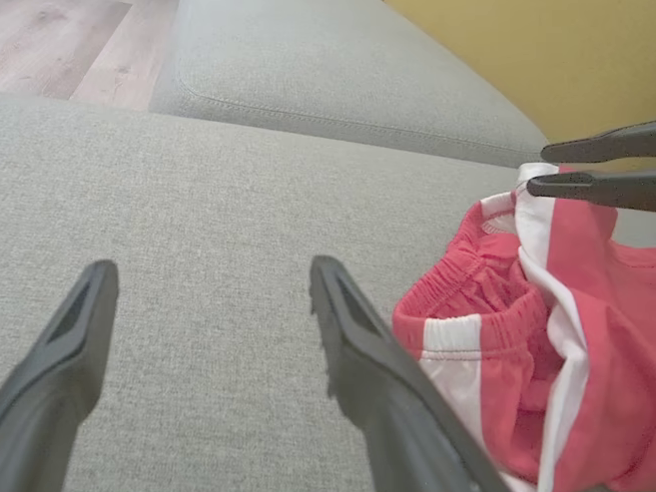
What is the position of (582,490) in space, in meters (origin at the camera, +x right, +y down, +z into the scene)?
(0.103, 0.101, 0.230)

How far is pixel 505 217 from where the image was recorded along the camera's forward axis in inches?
13.56

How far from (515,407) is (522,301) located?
4.6 cm

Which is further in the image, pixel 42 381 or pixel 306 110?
pixel 306 110

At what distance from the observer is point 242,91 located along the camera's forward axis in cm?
59.4

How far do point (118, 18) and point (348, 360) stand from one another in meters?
2.144

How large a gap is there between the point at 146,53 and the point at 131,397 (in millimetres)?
1660

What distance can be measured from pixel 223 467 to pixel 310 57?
0.614 m

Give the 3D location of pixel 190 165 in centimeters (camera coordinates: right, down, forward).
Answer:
(-9.9, -5.9, 34.4)

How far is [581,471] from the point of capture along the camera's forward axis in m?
0.208

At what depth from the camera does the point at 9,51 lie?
130.8 cm

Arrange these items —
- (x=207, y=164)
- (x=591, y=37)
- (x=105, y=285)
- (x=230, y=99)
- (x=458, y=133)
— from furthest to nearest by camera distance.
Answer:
1. (x=591, y=37)
2. (x=458, y=133)
3. (x=230, y=99)
4. (x=207, y=164)
5. (x=105, y=285)

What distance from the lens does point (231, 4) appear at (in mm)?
885

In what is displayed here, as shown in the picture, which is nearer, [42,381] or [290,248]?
[42,381]

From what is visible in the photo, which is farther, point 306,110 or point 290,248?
point 306,110

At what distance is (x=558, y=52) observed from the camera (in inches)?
32.73

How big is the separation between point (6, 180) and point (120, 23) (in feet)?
6.009

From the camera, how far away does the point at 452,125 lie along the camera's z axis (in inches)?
26.77

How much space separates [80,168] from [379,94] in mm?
460

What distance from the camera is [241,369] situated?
0.712 feet

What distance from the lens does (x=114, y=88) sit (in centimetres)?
128.8

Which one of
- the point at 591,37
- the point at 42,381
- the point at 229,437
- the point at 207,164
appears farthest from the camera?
the point at 591,37

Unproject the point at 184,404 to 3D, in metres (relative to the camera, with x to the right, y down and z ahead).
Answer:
(-0.058, 0.066, 0.196)
